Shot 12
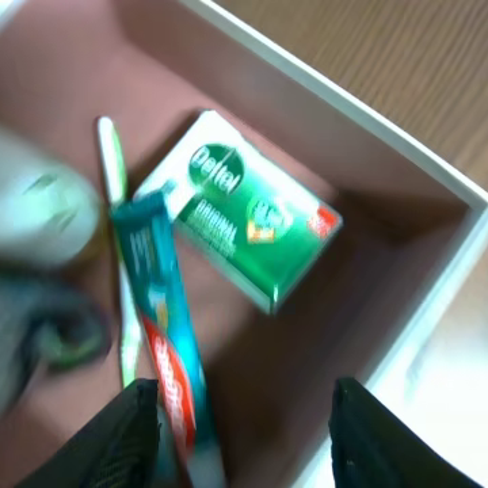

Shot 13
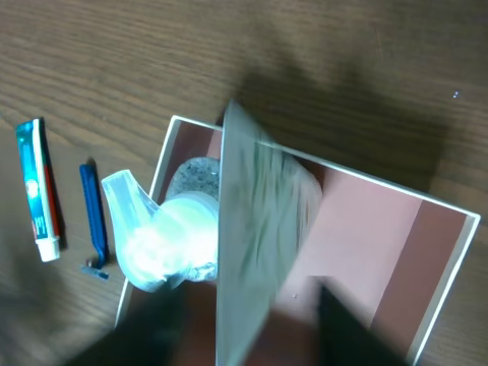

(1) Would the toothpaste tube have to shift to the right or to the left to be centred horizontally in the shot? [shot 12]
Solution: Right
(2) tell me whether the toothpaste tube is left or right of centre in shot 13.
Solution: Left
